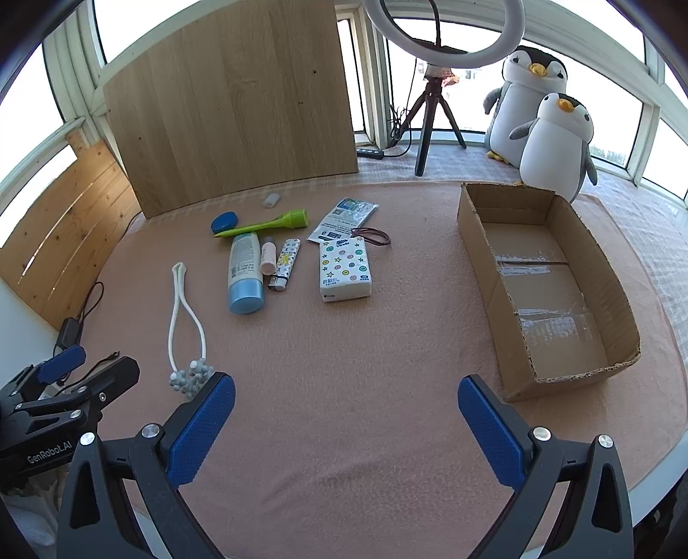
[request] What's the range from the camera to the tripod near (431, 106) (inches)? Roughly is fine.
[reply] Approx. 14 in
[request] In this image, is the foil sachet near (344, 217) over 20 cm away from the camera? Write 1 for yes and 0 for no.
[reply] 1
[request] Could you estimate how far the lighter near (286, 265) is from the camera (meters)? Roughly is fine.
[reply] Approx. 0.33 m
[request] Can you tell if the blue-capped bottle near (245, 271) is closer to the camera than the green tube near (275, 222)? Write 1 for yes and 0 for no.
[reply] 1
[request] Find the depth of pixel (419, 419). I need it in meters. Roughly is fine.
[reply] Approx. 0.21 m
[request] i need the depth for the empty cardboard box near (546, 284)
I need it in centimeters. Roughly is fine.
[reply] Approx. 26 cm
